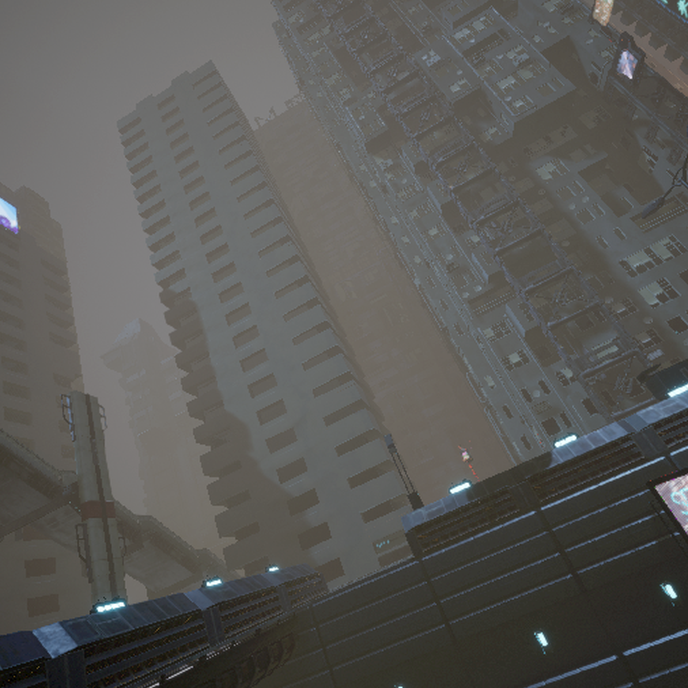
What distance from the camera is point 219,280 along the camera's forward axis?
165 ft

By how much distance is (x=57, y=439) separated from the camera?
4486 centimetres

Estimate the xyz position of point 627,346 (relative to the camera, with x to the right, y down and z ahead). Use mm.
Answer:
(20670, 270, 32281)

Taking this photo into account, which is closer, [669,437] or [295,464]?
[669,437]

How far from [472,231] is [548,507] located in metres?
29.1

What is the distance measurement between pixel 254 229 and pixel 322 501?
31170mm

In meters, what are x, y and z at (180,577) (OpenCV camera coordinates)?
(-13.98, 19.96, 35.66)

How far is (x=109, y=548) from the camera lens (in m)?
25.6

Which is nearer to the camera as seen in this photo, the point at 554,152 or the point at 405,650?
the point at 405,650

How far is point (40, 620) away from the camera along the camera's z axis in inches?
1283

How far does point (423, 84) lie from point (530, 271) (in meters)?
25.3

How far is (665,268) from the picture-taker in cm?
3598

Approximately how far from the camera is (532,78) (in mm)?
43259

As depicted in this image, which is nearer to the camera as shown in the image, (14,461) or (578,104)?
(14,461)

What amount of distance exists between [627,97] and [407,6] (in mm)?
30892

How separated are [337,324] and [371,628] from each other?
35.9 metres

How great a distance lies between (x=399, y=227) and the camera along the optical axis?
4857 cm

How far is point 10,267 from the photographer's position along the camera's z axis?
168 ft

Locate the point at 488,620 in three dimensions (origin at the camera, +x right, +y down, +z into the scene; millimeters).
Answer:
(6395, 12279, 18686)

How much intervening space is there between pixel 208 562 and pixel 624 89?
5578 cm

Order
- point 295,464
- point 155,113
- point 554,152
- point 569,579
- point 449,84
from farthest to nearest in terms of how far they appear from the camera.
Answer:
point 155,113 → point 449,84 → point 554,152 → point 295,464 → point 569,579

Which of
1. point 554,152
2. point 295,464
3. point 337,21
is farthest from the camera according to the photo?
point 337,21

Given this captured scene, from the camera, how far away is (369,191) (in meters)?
51.6
